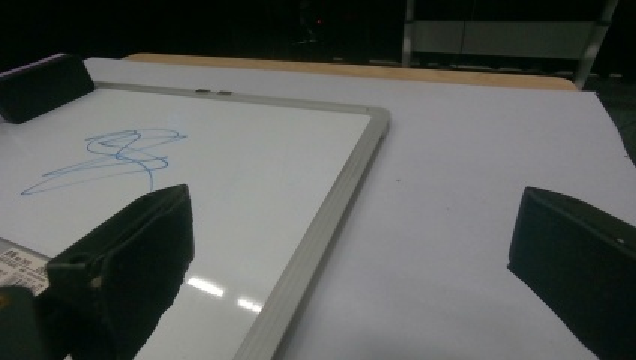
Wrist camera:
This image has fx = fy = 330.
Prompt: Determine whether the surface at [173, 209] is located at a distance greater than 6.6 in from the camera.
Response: no

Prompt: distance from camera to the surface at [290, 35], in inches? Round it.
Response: ~68 in

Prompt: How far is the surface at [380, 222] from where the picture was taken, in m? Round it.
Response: ~0.21 m

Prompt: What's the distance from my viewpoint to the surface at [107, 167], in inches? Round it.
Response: ~11 in

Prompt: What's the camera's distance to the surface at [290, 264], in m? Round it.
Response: ~0.18 m

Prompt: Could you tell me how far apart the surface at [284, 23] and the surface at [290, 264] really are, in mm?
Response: ~1706 mm

